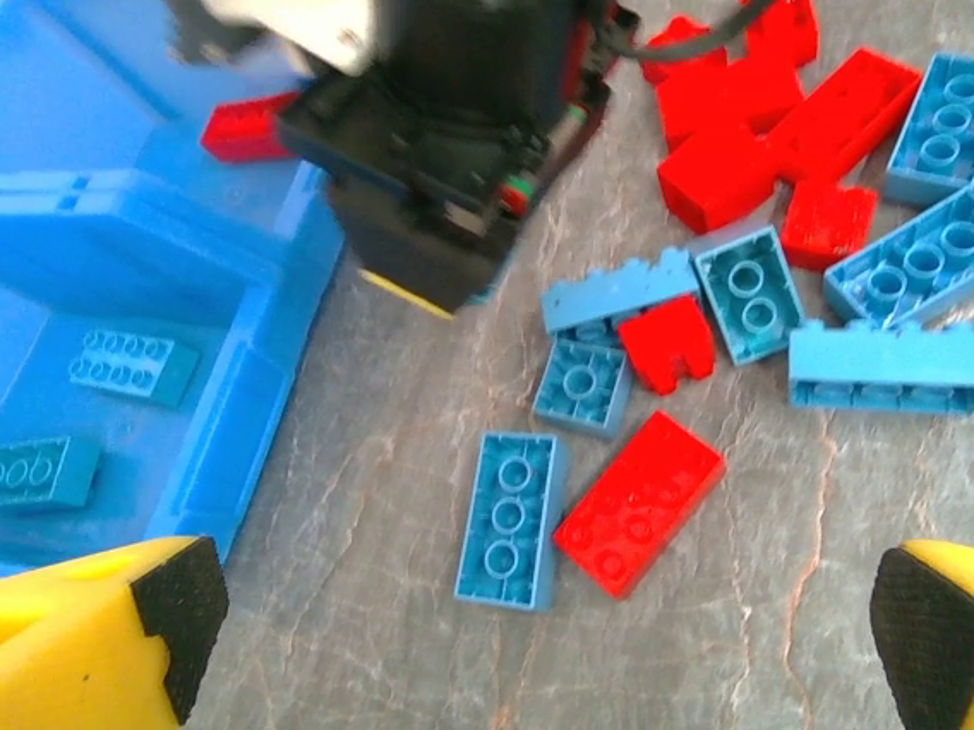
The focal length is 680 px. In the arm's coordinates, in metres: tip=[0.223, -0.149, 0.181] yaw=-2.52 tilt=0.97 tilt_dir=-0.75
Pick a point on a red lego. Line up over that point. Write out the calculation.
Red lego: pixel (642, 499)
Where the gripper would land: (689, 637)
Offset right in the image ≈ -0.010 m
Offset up in the image ≈ 0.046 m
Image right, in the arm's axes = (cos(yaw), sin(yaw)) = (cos(-2.52), sin(-2.52)) = (-0.813, -0.582)
Image up, in the arm's axes = (-sin(yaw), cos(yaw)) = (0.582, -0.813)
Move = offset right · image right + offset up · image up = -0.010 · (-0.813, -0.582) + 0.046 · (0.582, -0.813) = (0.035, -0.032) m
Target = tip + move = (0.223, -0.149) + (0.035, -0.032) = (0.258, -0.181) m
Distance to move = √(0.035² + (-0.032)²) = 0.047 m
Already lined up (within 0.02 m)? 0.047 ≥ 0.02, so no
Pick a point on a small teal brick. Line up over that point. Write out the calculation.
Small teal brick: pixel (131, 365)
Where the gripper would land: (689, 637)
Offset right in the image ≈ -0.276 m
Offset up in the image ≈ 0.134 m
Image right, in the arm's axes = (cos(yaw), sin(yaw)) = (cos(-2.52), sin(-2.52)) = (-0.813, -0.582)
Image up, in the arm's axes = (-sin(yaw), cos(yaw)) = (0.582, -0.813)
Move = offset right · image right + offset up · image up = -0.276 · (-0.813, -0.582) + 0.134 · (0.582, -0.813) = (0.302, 0.052) m
Target = tip + move = (0.223, -0.149) + (0.302, 0.052) = (0.525, -0.097) m
Distance to move = √(0.302² + 0.052²) = 0.306 m
Already lined up (within 0.02 m)? 0.306 ≥ 0.02, so no
